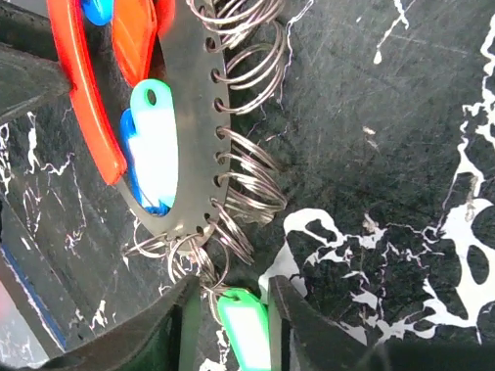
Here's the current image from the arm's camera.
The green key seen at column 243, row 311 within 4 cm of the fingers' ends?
Yes
